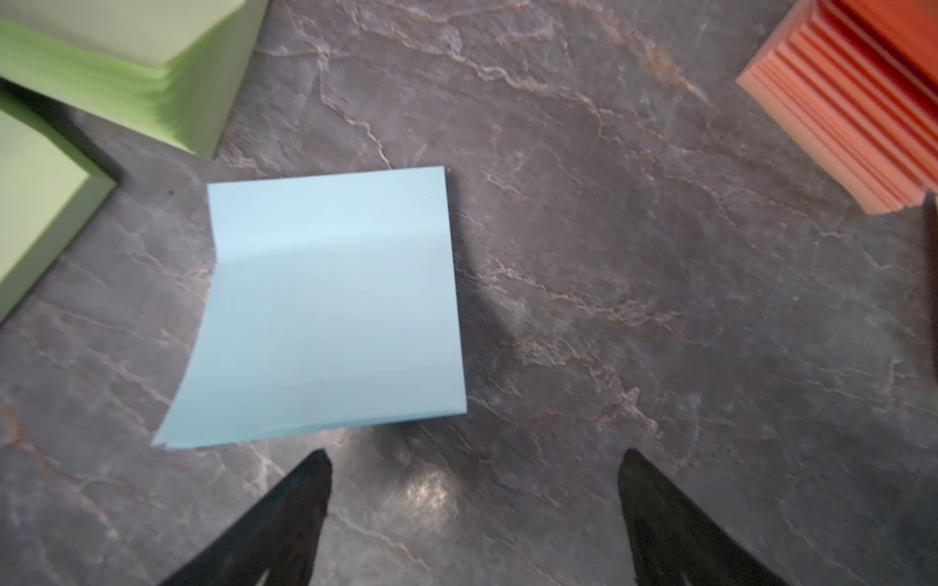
Operator: Should you shift left or right to be lined up with the thick light blue paper block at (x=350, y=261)? Reply in plain English.
Robot: Easy: left.
Operator: At what distance from the camera does the thick light blue paper block appear? In metres, please. Reply in plain English.
Robot: About 0.112 m from the camera.
Operator: Looking at this wrist-camera photo, should the end effector go up or down to be pointed right at the thick light blue paper block? Reply in plain English.
Robot: The gripper should go up.
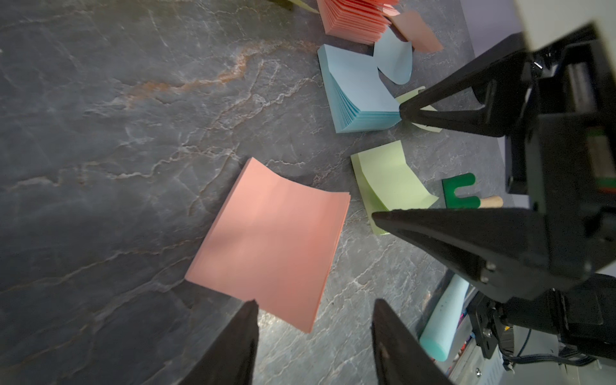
Operator: Should you shift left or right to be lined up with the thin light blue page at (x=392, y=50)? Reply in plain English.
Robot: Easy: right.
Operator: At what distance from the camera does the thin light blue page at (x=392, y=50) appear? In metres, please. Reply in plain English.
Robot: About 0.281 m from the camera.
Operator: Looking at this wrist-camera photo, should the end effector go up or down to be pointed right at the thin light blue page at (x=392, y=50)? Reply in plain English.
Robot: The gripper should go up.
